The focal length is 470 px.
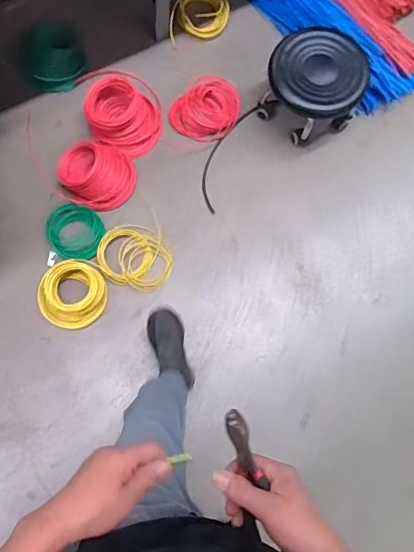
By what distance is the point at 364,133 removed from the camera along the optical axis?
167.2 cm

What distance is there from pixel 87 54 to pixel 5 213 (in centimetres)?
61.6

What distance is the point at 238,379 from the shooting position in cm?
145.4

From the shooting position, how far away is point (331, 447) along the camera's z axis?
1.455 meters

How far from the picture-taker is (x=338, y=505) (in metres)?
1.427

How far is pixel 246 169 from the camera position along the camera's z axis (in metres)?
1.622

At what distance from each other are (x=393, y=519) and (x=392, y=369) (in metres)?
0.447

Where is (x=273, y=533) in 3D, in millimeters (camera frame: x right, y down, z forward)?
(63, 249, 457)

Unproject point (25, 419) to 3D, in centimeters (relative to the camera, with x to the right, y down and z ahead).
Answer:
(-55.5, 43.6, 137.0)

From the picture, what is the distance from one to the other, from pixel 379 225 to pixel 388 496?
852mm

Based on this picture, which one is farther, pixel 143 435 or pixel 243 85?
pixel 243 85

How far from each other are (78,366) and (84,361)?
24 mm

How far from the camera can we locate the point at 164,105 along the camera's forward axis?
67.24 inches

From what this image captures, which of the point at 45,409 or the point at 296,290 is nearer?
the point at 45,409

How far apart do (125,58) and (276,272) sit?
91.1 cm

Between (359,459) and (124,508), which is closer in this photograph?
(124,508)

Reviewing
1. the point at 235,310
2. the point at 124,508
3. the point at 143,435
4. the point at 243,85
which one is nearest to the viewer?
the point at 124,508

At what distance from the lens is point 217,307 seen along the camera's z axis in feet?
4.955

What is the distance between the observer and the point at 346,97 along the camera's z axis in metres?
1.564

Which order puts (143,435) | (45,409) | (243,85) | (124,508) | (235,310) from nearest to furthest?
1. (124,508)
2. (143,435)
3. (45,409)
4. (235,310)
5. (243,85)

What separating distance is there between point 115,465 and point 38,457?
101.2 centimetres

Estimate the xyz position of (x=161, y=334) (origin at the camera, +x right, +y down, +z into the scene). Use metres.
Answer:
(-0.132, 0.168, 1.330)

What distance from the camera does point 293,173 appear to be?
1626 millimetres
